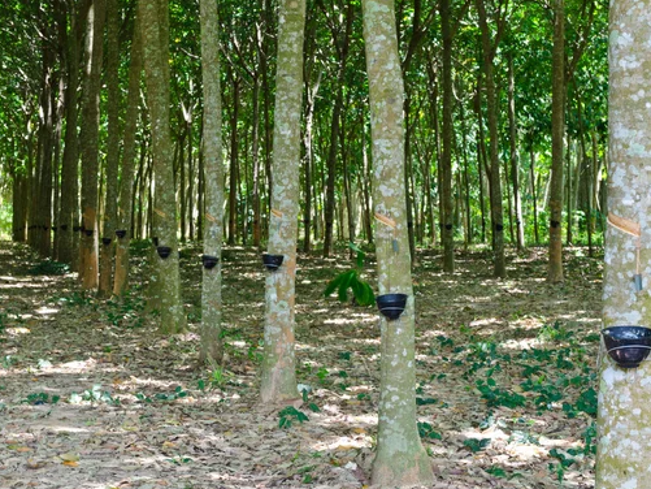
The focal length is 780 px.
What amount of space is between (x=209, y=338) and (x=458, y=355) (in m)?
2.95

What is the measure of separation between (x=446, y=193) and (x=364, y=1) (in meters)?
11.2

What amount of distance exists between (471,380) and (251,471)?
132 inches

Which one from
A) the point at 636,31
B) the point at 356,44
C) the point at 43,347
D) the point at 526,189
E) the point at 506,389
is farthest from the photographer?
the point at 526,189

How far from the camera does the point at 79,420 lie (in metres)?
6.24

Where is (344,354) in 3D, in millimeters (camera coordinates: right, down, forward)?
(231, 1300, 9174)

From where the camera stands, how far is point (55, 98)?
22112 millimetres

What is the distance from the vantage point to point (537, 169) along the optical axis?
37056 mm

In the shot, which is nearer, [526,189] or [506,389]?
[506,389]

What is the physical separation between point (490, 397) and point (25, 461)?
12.7 ft

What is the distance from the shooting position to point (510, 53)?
1859 cm

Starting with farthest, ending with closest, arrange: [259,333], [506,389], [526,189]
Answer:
1. [526,189]
2. [259,333]
3. [506,389]

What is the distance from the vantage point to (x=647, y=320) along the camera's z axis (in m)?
3.07

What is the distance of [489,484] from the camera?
5.05m

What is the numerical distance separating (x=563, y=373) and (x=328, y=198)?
38.9 feet

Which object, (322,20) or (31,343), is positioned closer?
(31,343)

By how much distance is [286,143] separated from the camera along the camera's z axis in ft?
22.4

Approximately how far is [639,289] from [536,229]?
25.2 meters

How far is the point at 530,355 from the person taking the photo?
344 inches

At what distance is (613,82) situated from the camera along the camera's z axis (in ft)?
10.3

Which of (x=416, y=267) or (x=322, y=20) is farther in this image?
(x=322, y=20)

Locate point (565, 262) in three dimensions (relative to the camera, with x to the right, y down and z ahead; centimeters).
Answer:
(543, 40, 1746)

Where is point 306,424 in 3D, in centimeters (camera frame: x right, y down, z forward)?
(-16, 148, 638)
